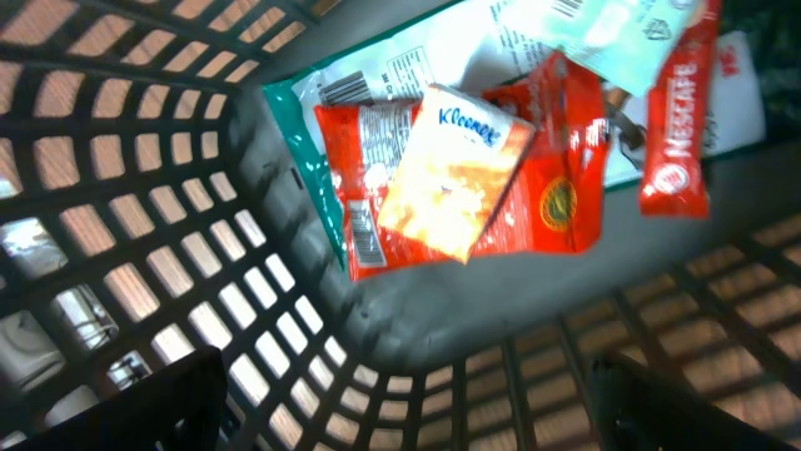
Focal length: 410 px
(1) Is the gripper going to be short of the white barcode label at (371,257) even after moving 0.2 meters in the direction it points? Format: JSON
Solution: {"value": false}
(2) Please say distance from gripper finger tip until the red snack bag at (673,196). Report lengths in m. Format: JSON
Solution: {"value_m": 0.189}
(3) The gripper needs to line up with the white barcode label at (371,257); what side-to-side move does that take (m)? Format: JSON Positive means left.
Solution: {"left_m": 0.019}
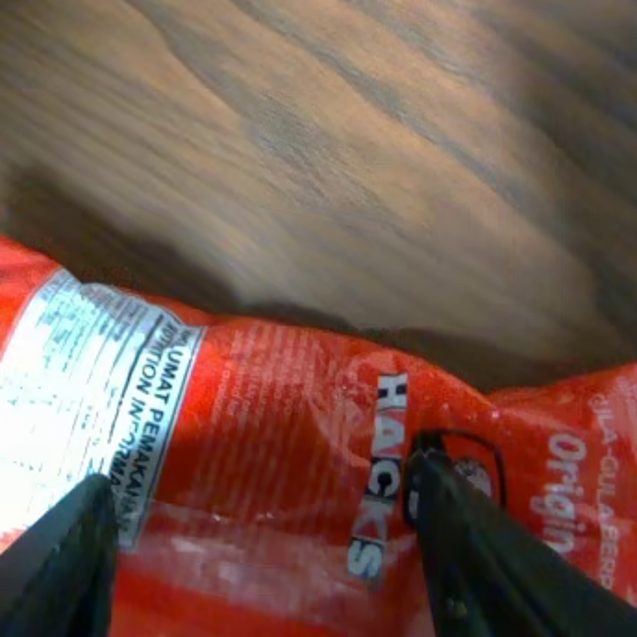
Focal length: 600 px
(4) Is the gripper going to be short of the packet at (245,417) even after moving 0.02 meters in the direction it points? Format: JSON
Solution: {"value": false}
